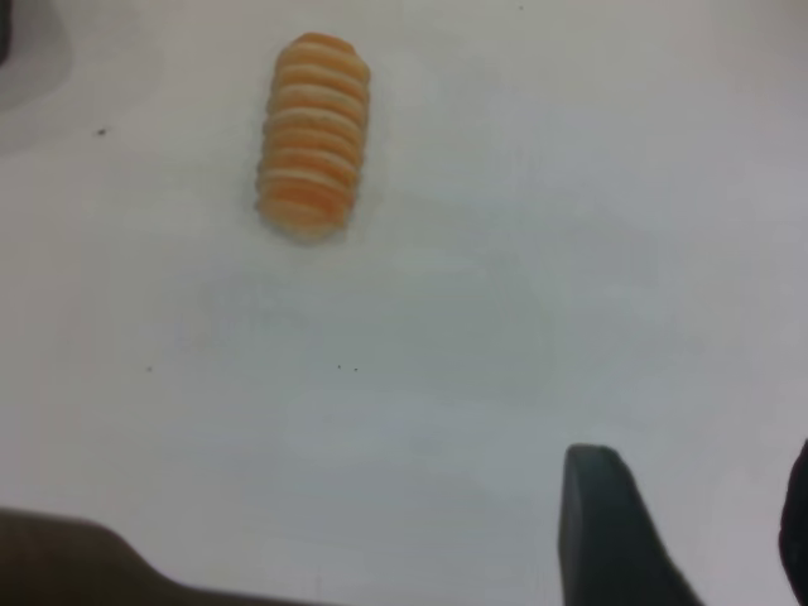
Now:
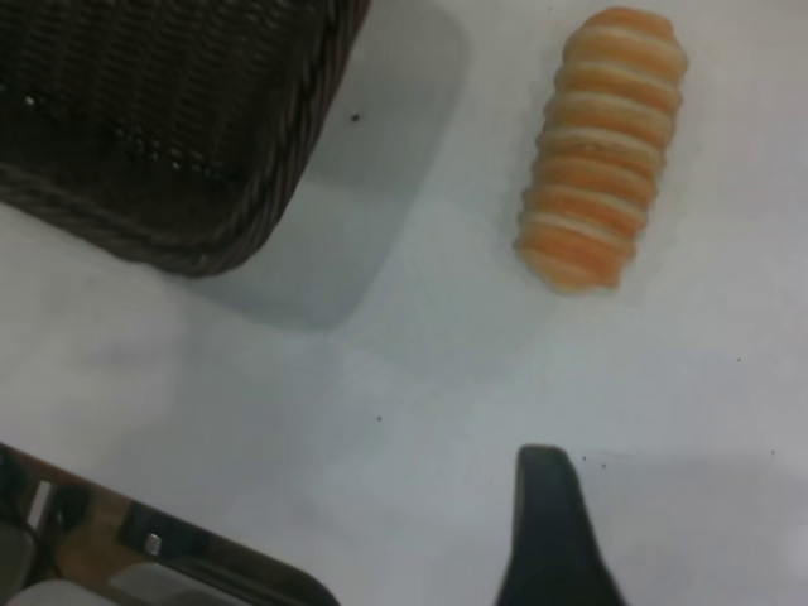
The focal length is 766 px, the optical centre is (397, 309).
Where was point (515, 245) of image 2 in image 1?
[256, 206]
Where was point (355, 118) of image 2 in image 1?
[101, 132]
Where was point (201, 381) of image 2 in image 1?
out of view
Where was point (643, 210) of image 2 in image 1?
[354, 167]
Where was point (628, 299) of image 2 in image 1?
[355, 244]
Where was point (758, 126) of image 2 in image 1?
[428, 118]
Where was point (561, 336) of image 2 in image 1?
[306, 278]
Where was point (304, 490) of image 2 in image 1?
[78, 447]
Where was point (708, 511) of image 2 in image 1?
[443, 389]
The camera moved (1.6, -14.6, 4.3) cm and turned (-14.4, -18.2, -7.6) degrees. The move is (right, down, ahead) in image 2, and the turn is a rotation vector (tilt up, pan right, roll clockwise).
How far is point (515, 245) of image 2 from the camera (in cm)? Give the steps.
Match in image 1: (256, 206)
Lens distortion: small
With the camera's turn undone = (256, 206) rotated by (14.4, 18.2, 7.6) degrees = (530, -4)
Shift in y = -4 − 245 = -249 px
Pixels from centre = -4 − 309 = -313 px
Depth = (focal length × move down − pixels from centre × move ahead) ÷ shift = (766 × (-14.6) − (-313) × 4.3) ÷ (-249) = (-11183.6 − (-1345.9)) ÷ (-249) = -9837.7 ÷ (-249) = 39.5 cm
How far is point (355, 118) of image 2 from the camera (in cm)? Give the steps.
Match in image 1: (101, 132)
Lens distortion: small
With the camera's turn undone = (101, 132) rotated by (14.4, 18.2, 7.6) degrees = (382, -93)
Shift in y = -93 − 118 = -211 px
Pixels from centre = -93 − 309 = -402 px
Depth = (focal length × move down − pixels from centre × move ahead) ÷ shift = (766 × (-14.6) − (-402) × 4.3) ÷ (-211) = (-11183.6 − (-1728.6)) ÷ (-211) = -9455 ÷ (-211) = 44.8 cm
